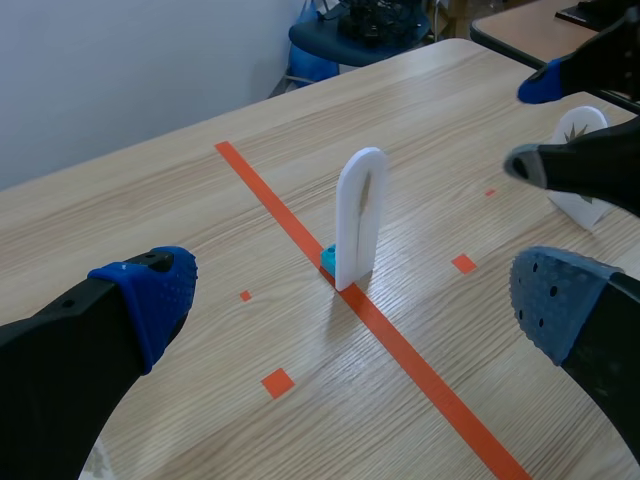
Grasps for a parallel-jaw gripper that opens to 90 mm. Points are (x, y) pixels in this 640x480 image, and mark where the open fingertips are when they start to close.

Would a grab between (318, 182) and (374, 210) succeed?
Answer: Yes

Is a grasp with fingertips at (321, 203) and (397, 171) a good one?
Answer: Yes

